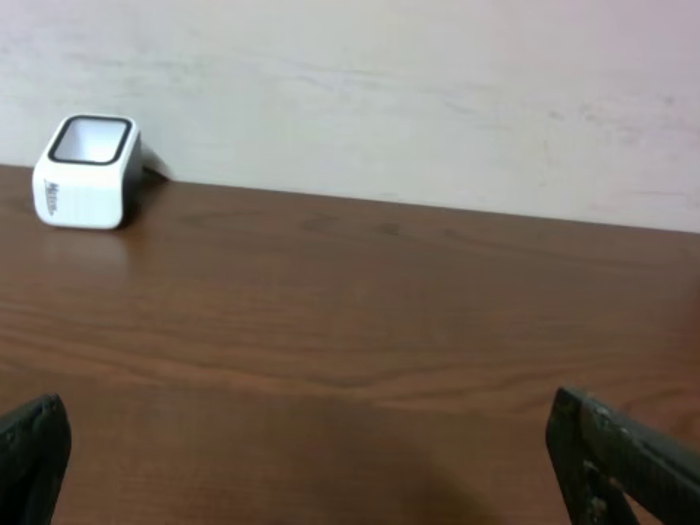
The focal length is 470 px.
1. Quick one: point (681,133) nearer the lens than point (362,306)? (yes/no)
no
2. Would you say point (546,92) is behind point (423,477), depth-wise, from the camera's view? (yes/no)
yes
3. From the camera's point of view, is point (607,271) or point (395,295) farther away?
point (607,271)
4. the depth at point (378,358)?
about 360 millimetres
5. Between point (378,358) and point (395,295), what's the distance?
about 88 millimetres
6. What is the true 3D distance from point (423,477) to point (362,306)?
about 161 millimetres
